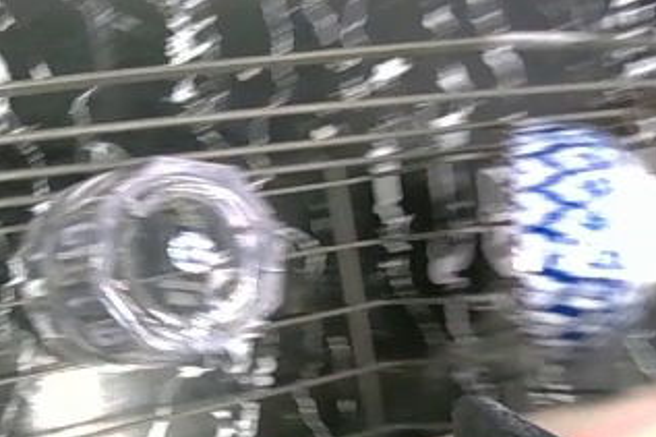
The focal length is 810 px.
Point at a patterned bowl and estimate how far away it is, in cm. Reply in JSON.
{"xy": [586, 235], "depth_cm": 32.7}
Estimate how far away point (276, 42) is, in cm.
40.6
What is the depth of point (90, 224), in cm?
25.8
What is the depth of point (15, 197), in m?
0.353
